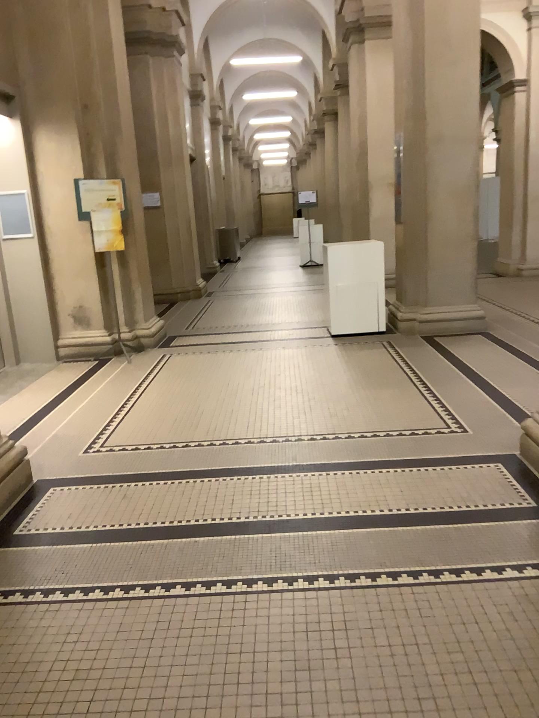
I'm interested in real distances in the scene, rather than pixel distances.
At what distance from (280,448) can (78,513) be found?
1.22 metres

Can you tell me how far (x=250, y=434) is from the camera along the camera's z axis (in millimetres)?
3877

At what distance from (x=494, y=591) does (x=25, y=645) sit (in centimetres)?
166

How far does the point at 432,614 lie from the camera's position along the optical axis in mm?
2082

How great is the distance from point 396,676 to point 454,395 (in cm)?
278

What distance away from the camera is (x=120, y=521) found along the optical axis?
2.83 m

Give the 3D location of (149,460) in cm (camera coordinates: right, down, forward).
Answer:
(-72, 61, 357)

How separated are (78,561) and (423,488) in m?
1.66

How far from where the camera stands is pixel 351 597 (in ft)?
7.18

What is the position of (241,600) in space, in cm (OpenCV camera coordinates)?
(-11, 89, 220)

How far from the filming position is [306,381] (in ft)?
16.1

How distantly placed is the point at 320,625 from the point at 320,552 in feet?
1.38

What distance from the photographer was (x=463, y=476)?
10.1 ft

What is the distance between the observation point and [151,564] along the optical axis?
2.47 meters

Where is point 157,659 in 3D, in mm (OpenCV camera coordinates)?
(-369, 984, 1957)

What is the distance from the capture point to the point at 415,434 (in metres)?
3.70

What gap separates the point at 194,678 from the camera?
6.10ft
